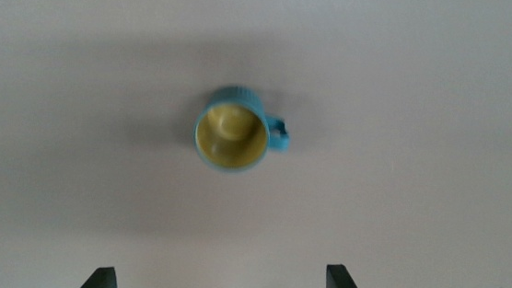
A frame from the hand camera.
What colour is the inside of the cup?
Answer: Yellow
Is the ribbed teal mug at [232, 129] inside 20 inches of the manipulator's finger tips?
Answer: yep
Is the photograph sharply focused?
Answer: No, the image is somewhat blurry.
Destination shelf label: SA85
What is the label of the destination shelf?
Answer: SA85
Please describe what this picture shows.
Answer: A blue cup with a yellow interior rests on a plain, pale surface, with two dark gripper tips visible at the bottom edge.
